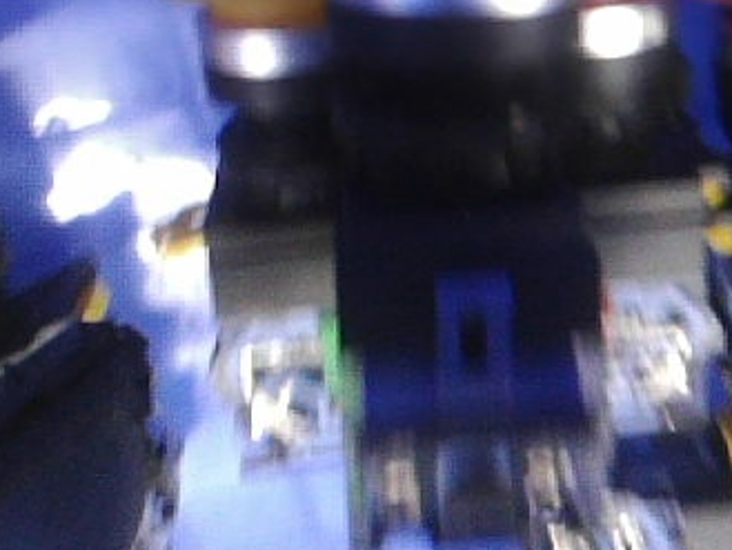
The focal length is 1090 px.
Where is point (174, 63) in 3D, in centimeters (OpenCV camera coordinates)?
(-3.0, -3.3, 17.2)

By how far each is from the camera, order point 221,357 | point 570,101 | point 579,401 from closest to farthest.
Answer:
1. point 579,401
2. point 570,101
3. point 221,357

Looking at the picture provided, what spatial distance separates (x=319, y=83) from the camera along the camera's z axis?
0.147m

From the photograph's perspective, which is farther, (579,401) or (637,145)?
(637,145)

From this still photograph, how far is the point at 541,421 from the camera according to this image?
4.80 inches

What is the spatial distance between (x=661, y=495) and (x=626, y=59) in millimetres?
69

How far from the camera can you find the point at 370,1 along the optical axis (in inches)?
5.17

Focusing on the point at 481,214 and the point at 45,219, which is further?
the point at 45,219

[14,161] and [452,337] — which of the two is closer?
[452,337]

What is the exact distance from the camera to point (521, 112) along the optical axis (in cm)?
13.4

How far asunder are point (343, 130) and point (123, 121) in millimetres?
49

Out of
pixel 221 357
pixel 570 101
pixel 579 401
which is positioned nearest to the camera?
pixel 579 401

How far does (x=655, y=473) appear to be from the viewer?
6.65 inches

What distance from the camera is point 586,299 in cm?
12.1

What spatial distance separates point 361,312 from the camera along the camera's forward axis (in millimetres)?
124

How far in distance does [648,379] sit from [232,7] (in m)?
0.081

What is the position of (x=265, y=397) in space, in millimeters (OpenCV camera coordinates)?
(-15, 18, 172)

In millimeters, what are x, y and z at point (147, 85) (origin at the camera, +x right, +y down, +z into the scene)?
(-34, -30, 173)

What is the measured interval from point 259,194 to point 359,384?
4.0cm

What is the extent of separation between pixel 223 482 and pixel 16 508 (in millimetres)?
112

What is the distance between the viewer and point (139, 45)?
17.1 centimetres

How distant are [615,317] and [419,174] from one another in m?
0.040

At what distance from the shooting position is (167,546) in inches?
8.00
